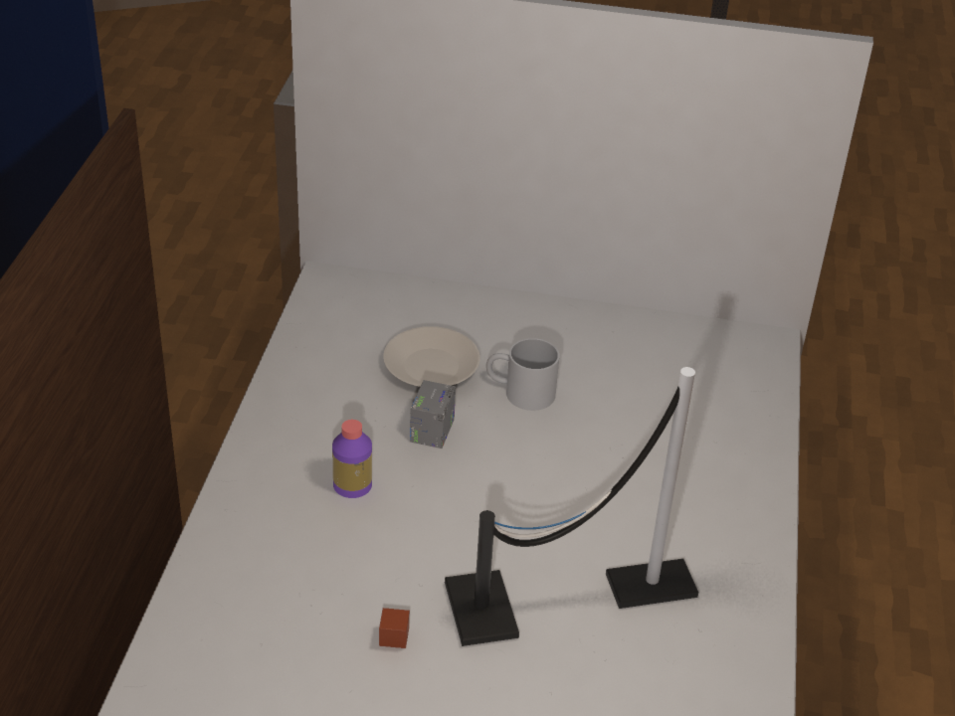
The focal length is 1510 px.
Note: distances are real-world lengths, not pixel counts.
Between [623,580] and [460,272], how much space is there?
757mm

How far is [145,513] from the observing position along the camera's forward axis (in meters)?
3.002

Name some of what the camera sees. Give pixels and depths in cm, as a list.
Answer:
- block (394, 627): 202.8 cm
- mug (529, 373): 239.2 cm

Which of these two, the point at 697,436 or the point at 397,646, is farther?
the point at 697,436

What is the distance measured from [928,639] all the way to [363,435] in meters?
1.492

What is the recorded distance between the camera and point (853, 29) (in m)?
5.260

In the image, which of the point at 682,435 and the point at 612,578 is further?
the point at 612,578

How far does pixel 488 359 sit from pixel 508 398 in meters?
0.073

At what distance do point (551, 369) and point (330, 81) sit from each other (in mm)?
603

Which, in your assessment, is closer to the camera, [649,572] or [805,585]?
[649,572]

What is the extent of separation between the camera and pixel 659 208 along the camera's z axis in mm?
2534

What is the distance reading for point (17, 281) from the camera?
223.7cm

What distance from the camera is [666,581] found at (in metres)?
2.145

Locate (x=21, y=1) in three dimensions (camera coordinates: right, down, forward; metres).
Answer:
(-0.900, -0.704, 2.980)

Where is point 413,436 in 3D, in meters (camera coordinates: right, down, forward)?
(-0.100, 0.122, 2.359)

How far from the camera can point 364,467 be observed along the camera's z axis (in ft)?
7.342

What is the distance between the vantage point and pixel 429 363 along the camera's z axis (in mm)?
2515

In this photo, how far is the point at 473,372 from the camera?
2471mm
